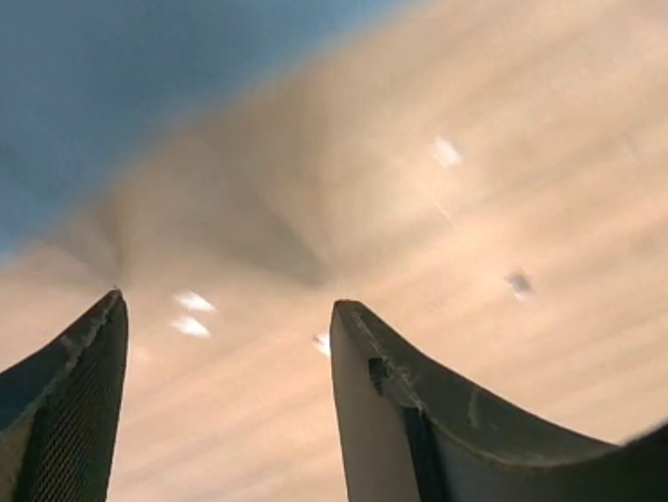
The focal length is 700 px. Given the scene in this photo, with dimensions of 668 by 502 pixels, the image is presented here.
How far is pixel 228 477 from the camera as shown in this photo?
0.244 metres

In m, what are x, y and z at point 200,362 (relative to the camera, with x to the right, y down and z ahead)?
(-0.035, 0.029, 0.180)

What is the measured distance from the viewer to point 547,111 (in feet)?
0.424

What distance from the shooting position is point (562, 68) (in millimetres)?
122

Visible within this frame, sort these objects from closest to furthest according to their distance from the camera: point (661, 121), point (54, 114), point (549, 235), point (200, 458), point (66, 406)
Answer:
point (66, 406)
point (54, 114)
point (661, 121)
point (549, 235)
point (200, 458)

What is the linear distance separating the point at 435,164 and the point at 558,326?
0.256 ft

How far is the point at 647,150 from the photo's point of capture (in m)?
0.142

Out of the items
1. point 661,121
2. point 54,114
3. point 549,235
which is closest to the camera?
point 54,114

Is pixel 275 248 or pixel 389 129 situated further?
pixel 275 248

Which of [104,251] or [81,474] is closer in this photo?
[81,474]

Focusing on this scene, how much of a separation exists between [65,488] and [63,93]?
6.0 cm

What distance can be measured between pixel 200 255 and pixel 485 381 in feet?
0.343

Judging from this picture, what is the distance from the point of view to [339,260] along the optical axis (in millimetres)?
155

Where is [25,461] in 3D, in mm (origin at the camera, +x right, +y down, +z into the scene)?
(-33, 23, 72)

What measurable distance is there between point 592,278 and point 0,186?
0.444ft

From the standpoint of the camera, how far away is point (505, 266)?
0.166 meters

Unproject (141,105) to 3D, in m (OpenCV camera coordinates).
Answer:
(-0.032, -0.024, 0.113)

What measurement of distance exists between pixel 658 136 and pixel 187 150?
0.089 m

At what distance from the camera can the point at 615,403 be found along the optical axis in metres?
0.239

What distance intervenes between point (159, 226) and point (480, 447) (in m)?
0.085

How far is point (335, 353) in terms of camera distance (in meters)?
0.142

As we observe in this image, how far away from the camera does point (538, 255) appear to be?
165 millimetres

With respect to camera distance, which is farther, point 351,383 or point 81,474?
point 351,383
